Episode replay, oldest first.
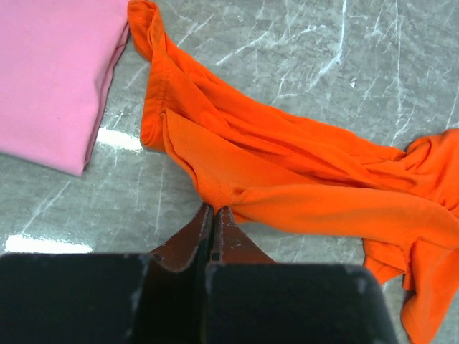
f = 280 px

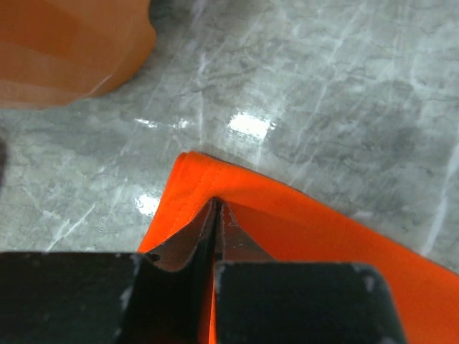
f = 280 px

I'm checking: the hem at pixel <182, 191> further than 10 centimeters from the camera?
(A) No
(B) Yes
B

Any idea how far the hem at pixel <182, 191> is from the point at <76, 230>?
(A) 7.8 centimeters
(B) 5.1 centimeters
A

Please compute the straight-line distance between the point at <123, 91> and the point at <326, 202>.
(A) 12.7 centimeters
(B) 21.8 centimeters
A

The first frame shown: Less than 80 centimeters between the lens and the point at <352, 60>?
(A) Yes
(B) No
A

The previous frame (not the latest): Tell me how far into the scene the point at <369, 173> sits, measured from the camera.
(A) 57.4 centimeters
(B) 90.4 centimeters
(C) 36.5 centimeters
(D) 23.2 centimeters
C

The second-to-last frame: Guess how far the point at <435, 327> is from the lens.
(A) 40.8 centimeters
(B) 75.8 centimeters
A

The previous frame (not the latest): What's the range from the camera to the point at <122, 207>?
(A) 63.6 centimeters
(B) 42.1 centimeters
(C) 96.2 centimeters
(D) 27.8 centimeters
D

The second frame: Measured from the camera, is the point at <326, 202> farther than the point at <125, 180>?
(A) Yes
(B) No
B

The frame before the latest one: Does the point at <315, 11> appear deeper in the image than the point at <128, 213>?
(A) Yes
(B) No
A

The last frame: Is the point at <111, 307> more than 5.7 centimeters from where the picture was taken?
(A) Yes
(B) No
B

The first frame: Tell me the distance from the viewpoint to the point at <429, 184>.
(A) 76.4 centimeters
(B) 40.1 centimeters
B

